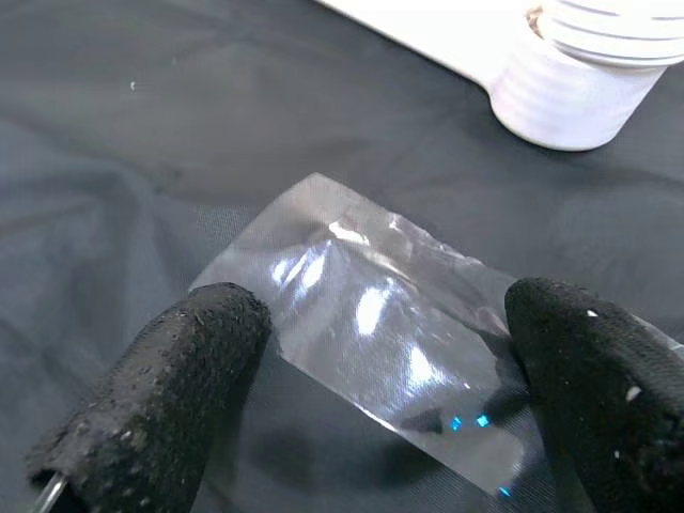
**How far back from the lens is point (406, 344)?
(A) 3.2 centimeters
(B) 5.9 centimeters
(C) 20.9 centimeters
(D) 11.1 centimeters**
(D) 11.1 centimeters

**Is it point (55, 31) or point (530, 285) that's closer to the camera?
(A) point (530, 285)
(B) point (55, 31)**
(A) point (530, 285)

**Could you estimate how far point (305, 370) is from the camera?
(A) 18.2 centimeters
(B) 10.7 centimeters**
(B) 10.7 centimeters

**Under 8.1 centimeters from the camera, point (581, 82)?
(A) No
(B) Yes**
(A) No

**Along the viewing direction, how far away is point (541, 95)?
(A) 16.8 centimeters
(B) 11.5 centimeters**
(A) 16.8 centimeters

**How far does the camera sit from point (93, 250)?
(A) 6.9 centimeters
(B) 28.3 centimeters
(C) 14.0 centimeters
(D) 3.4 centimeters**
(C) 14.0 centimeters

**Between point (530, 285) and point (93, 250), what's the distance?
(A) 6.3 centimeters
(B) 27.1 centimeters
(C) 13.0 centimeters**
(C) 13.0 centimeters

